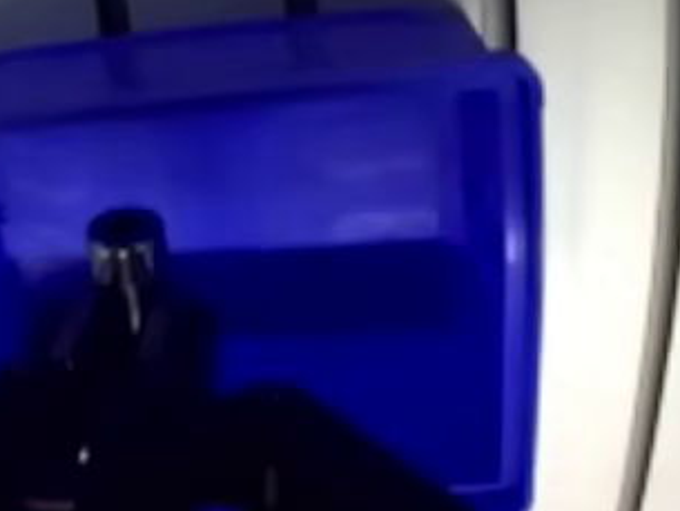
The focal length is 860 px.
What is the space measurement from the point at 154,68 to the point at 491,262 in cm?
8.4

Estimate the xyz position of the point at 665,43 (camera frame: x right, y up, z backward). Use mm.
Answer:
(86, 55, -209)

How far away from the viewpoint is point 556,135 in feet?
0.725

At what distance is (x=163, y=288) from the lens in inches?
6.63

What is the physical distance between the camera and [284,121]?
0.725 feet

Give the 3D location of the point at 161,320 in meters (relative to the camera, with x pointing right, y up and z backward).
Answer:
(-0.033, -0.012, -0.159)

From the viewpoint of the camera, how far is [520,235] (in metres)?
0.157

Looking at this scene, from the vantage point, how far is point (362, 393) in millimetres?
220

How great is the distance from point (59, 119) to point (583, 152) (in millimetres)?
138

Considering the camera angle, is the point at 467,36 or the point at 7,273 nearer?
the point at 467,36

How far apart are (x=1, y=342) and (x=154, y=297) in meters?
0.100

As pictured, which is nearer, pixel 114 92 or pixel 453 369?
pixel 114 92

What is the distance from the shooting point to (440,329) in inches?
9.22

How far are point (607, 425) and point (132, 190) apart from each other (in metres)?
0.163

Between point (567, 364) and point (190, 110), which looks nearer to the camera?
point (190, 110)

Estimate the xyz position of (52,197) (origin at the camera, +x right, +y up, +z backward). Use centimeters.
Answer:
(-8.2, 1.6, -23.3)

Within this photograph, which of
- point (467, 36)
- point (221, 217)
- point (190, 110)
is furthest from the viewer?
point (221, 217)

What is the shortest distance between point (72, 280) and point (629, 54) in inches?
6.66

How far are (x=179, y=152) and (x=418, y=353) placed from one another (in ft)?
0.274

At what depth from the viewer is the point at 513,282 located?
0.163 m

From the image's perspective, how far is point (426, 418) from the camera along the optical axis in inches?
8.18

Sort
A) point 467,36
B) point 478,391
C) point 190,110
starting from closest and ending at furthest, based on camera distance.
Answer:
1. point 190,110
2. point 467,36
3. point 478,391

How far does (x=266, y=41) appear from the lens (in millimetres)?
181
